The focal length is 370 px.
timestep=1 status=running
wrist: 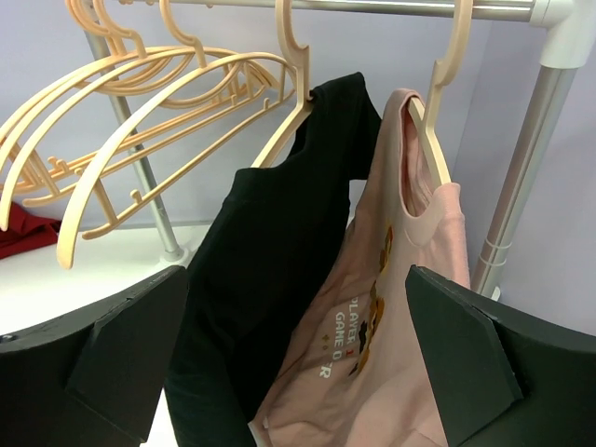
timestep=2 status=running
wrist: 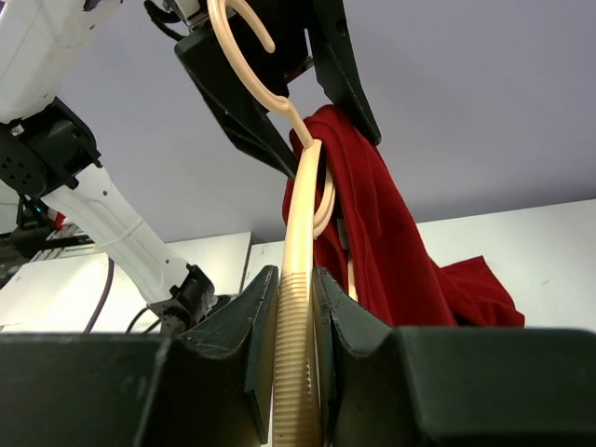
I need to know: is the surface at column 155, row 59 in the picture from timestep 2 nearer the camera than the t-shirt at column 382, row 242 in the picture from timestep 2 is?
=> No
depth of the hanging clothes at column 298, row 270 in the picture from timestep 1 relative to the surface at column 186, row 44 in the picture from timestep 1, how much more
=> Approx. 2.7 inches
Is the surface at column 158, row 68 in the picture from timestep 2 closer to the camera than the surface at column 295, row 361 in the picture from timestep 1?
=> No
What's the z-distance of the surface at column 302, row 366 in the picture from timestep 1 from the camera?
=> Approx. 19.5 inches
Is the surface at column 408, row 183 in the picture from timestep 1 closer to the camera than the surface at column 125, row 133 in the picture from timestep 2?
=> Yes
